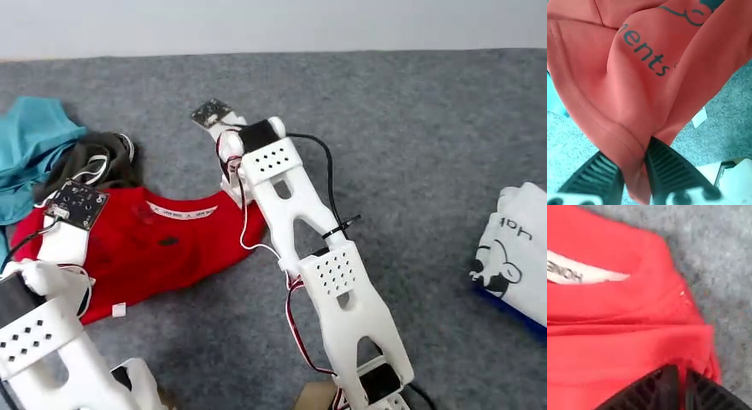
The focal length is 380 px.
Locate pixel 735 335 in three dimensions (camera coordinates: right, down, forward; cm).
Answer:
(3.5, 1.1, 15.0)

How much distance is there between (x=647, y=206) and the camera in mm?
139

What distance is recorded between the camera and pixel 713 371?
0.15m

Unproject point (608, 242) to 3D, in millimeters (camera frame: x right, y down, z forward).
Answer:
(-14, -23, 137)

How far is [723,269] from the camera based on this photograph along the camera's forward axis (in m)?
0.14

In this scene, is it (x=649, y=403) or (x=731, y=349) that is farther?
(x=731, y=349)

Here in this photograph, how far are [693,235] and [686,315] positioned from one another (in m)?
0.03

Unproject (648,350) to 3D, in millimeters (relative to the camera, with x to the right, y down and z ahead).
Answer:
(0, 16, 142)

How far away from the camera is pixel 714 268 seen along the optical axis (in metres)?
0.14

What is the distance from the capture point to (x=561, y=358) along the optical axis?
14.9 centimetres

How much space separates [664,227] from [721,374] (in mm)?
64

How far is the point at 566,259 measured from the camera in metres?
0.14

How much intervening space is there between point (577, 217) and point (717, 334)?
6.9cm

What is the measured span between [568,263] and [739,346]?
7.3 centimetres

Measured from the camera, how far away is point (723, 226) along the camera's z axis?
138mm

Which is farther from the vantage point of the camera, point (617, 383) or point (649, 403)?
point (617, 383)

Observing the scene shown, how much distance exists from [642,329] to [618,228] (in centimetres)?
3.7

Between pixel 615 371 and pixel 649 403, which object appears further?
pixel 615 371

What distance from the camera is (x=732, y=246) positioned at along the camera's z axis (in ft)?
0.46

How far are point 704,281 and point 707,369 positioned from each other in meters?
0.03
